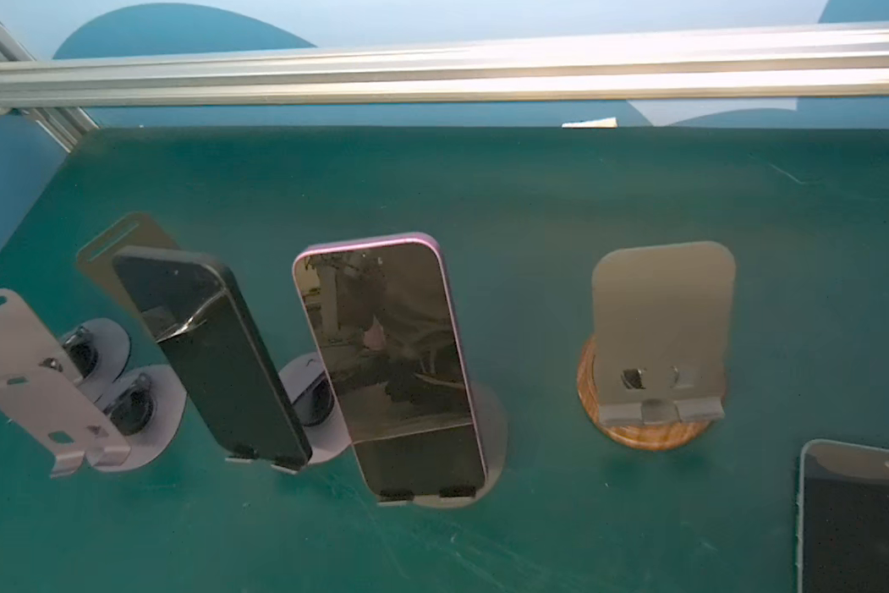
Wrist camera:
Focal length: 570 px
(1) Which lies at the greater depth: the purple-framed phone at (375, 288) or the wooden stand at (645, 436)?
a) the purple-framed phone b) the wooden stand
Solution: b)
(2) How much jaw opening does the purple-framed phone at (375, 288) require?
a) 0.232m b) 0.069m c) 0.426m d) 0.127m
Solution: b)
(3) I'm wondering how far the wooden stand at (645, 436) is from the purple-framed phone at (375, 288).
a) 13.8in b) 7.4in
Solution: b)
